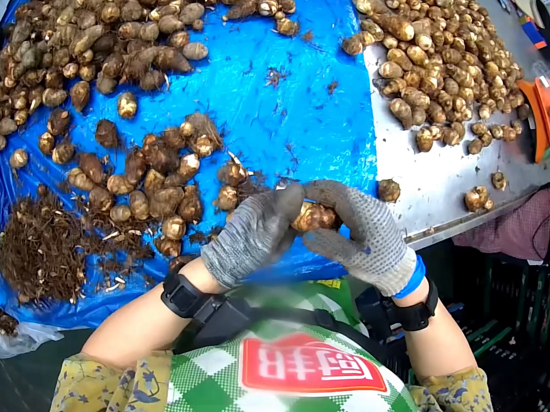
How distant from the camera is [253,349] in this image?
0.223 metres

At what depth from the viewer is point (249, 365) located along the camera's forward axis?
0.661 ft

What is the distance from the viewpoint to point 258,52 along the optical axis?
1.510ft

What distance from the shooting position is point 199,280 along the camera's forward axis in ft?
0.805

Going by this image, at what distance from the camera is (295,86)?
18.64 inches

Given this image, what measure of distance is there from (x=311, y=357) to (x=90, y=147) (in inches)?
19.05

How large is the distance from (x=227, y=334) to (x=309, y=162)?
1.073 ft

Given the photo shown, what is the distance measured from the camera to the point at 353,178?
492mm

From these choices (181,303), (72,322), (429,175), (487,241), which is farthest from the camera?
(487,241)

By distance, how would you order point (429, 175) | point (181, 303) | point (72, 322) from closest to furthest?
point (181, 303), point (72, 322), point (429, 175)

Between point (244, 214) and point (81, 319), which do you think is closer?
point (244, 214)

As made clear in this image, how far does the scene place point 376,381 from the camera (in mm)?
185

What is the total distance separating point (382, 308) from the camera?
0.287 metres

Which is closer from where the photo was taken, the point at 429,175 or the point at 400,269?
the point at 400,269

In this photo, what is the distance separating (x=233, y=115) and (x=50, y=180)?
0.378 meters

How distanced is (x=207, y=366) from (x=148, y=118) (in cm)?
41.2

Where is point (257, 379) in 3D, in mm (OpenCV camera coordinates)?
(-14, 139, 187)

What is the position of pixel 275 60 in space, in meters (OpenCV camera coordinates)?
(0.003, -0.276, 0.466)

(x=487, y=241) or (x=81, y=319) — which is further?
(x=487, y=241)

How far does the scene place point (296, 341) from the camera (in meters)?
0.243

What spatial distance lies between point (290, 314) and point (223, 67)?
0.427m

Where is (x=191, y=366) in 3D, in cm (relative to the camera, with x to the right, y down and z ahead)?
(-7.0, 13.5, 19.5)

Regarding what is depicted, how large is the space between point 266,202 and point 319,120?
0.284 meters
